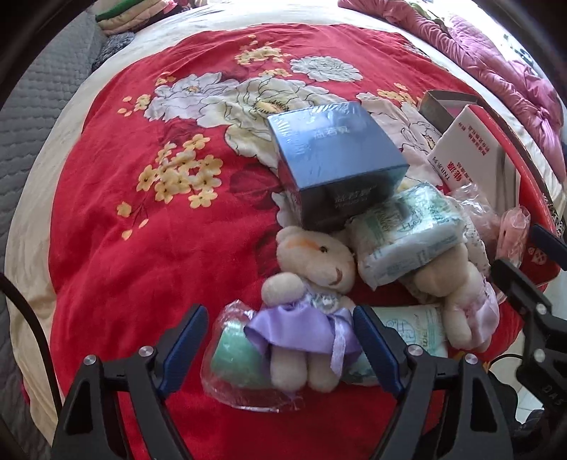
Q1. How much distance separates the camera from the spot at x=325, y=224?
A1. approximately 15.4 cm

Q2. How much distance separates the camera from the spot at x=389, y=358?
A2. approximately 6.9 cm

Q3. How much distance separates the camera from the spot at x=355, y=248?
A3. approximately 14.2 cm

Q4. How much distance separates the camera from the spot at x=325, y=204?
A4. approximately 13.1 cm

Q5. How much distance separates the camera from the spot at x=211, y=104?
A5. approximately 22.5 cm

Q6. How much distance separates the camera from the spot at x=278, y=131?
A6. approximately 13.0 cm

